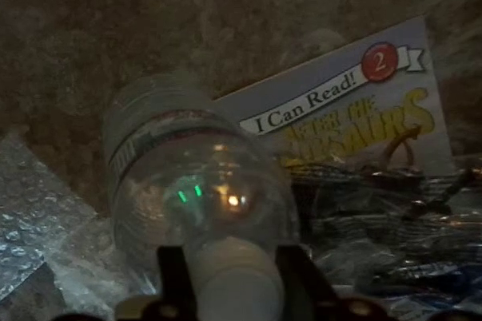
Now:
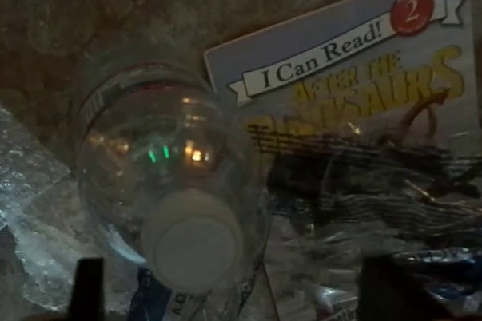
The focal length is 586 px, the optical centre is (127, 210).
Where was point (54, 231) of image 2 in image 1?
[87, 265]
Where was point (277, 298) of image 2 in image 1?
hidden
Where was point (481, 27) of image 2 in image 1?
[442, 72]
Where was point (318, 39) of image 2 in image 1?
[301, 89]
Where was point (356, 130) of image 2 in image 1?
[343, 165]
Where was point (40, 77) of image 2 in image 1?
[68, 134]
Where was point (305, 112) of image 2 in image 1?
[297, 152]
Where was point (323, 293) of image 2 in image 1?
hidden
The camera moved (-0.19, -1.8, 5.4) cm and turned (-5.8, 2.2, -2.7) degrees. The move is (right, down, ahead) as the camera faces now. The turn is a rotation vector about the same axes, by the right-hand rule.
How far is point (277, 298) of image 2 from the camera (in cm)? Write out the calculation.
Same point in image 1: hidden, so can't triangulate
Depth ≈ 39.8 cm
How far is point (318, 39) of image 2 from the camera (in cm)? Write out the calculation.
Same point in image 1: (301, 89)
Lens distortion: small
With the camera's turn undone = (301, 89) rotated by (5.8, -2.2, 2.7) degrees = (288, 35)
Disparity in x = 288 − 318 = -30 px
Pixels from centre = 288 − 127 = 161 px
Depth = (focal length × move right − pixels from centre × move ahead) / disparity = (586 × (-0.19) − 161 × 5.4) / (-30) = (-111.34 − 869.4) / (-30) = -980.74 / (-30) = 32.7 cm
